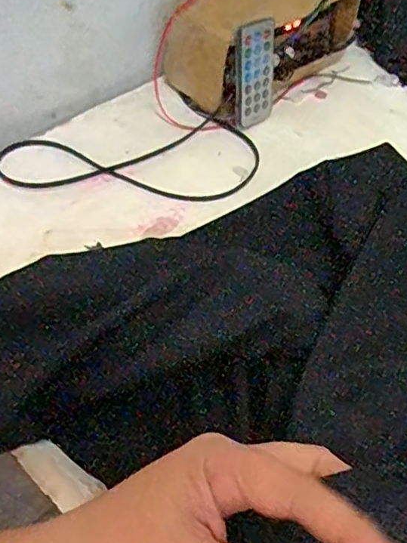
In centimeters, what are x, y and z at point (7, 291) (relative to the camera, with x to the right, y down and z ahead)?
(-11.9, 1.2, 35.0)

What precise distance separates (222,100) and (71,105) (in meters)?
0.13

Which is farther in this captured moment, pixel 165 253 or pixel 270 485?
pixel 165 253

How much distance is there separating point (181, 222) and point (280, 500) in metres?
0.28

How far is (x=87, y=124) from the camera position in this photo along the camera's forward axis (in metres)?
0.49

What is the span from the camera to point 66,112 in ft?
1.66

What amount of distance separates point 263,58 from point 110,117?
0.14 m

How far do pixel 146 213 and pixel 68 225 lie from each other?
0.195 ft

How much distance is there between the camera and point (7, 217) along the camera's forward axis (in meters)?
0.43

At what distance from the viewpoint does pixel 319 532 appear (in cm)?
18.7

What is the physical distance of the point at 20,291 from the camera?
1.153ft

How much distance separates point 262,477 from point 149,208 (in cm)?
28.1

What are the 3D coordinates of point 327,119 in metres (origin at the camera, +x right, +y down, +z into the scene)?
(0.114, -0.139, 0.521)

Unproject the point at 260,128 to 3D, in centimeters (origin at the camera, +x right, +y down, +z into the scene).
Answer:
(5.2, -12.8, 51.2)

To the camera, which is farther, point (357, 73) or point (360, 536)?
point (357, 73)

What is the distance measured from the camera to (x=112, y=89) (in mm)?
530

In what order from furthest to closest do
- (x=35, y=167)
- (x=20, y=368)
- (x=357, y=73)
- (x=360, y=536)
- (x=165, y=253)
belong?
(x=357, y=73) → (x=35, y=167) → (x=165, y=253) → (x=20, y=368) → (x=360, y=536)

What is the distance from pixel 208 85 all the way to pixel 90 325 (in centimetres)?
24.5

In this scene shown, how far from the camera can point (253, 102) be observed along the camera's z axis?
498mm

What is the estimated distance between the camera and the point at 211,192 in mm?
463

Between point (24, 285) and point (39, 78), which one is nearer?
point (24, 285)

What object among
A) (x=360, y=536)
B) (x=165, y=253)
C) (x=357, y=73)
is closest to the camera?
(x=360, y=536)

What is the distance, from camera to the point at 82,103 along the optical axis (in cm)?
51.3
